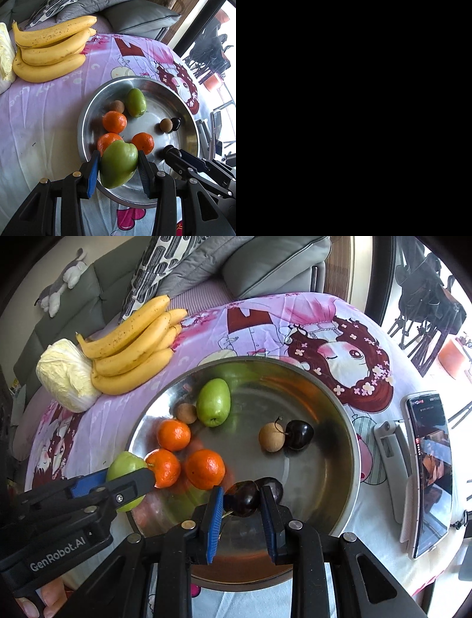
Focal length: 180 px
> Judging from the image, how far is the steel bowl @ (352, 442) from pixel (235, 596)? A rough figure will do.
approximately 0.17 m
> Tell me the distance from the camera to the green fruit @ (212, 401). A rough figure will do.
approximately 0.17 m
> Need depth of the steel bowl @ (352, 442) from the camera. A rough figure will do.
approximately 0.13 m
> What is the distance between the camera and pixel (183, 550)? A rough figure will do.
approximately 0.06 m
